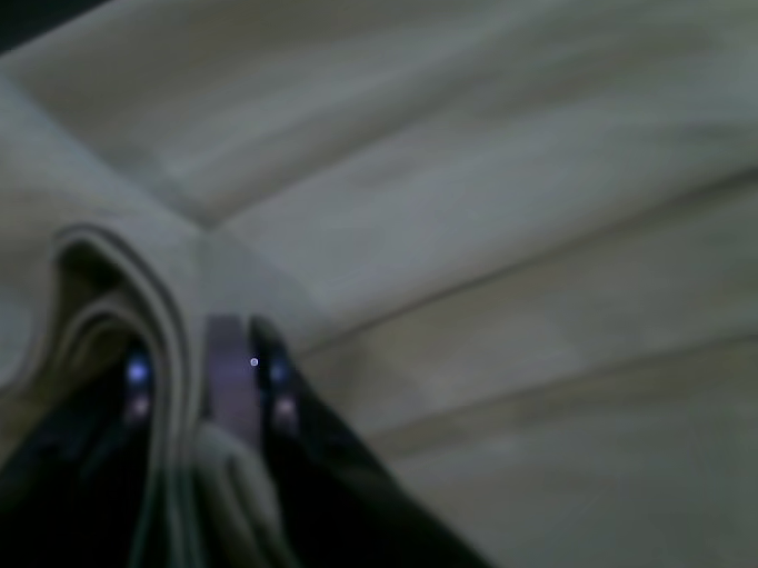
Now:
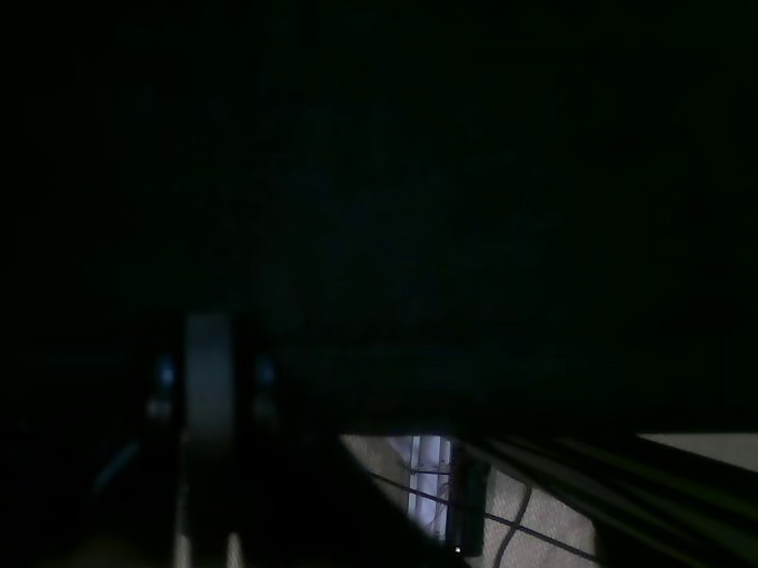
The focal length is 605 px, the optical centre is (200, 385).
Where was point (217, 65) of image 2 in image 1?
out of view
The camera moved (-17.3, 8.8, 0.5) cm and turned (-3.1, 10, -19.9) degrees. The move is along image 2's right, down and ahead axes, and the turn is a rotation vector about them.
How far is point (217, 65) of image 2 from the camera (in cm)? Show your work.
Same point in image 1: out of view, so can't triangulate
Depth ~ 16.0 cm
